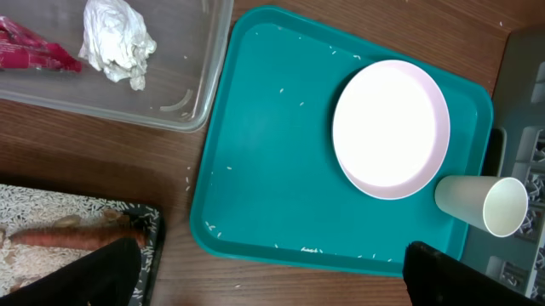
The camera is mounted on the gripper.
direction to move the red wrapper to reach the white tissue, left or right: right
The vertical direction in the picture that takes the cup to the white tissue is up.
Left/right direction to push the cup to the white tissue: left.
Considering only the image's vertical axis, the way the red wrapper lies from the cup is up.
